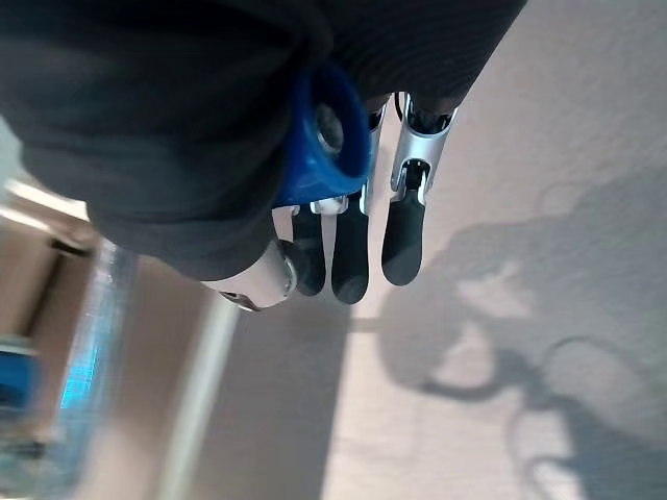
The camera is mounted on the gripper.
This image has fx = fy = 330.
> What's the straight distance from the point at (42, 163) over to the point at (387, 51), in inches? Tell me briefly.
The 3D distance between the point at (42, 163) and the point at (387, 51) comes to 2.9 inches.
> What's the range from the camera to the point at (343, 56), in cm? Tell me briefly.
Relative to the camera, the point at (343, 56) sits at a depth of 7.7 centimetres.
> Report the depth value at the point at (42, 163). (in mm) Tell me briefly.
The camera sees the point at (42, 163) at a depth of 51 millimetres.
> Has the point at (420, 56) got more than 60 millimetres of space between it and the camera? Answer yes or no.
yes
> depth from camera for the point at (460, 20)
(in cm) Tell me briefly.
Measured from the camera, the point at (460, 20) is 7.1 centimetres away.
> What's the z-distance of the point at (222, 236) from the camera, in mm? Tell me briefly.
The distance between the lens and the point at (222, 236) is 71 millimetres.
